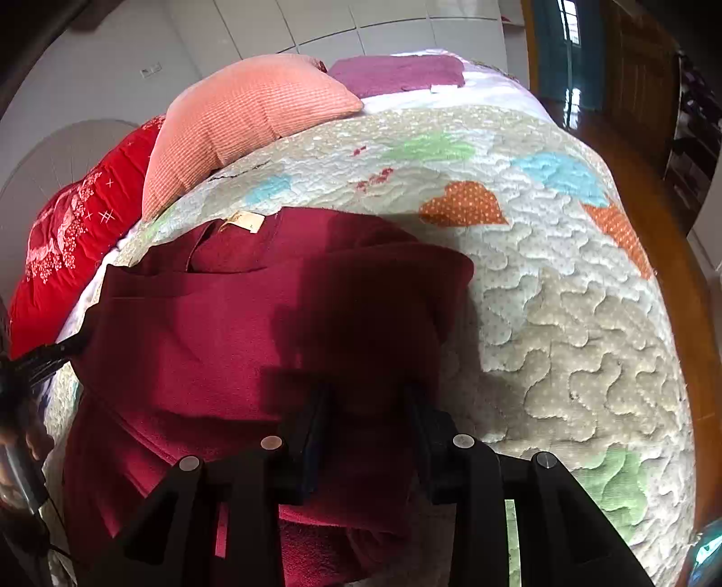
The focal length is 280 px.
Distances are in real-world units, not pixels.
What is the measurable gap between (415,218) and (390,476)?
0.160 metres

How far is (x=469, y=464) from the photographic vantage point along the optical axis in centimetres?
6.5

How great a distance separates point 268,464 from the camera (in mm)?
68

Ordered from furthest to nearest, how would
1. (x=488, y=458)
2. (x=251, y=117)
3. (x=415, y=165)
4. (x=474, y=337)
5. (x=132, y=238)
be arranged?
(x=132, y=238) → (x=251, y=117) → (x=415, y=165) → (x=474, y=337) → (x=488, y=458)

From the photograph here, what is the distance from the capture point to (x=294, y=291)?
0.451ft

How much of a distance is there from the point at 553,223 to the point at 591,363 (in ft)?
0.339

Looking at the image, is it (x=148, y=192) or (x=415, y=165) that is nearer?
(x=415, y=165)

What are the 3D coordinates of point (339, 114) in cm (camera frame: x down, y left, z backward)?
(-31.0, 3.5, -33.5)

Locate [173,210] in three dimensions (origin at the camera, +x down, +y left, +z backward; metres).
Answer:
(-0.176, 0.303, -0.347)

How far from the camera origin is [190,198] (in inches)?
13.56

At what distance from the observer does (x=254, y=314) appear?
0.139m

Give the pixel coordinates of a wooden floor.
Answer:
[668, 253]

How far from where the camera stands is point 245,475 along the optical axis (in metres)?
0.061

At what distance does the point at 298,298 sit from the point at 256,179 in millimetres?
256

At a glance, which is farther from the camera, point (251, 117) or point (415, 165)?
point (251, 117)

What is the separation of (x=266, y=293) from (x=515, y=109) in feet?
1.402

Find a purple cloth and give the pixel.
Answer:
(397, 75)

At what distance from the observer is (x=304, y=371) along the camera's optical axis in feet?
0.399

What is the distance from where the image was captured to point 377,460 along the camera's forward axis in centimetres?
10.2
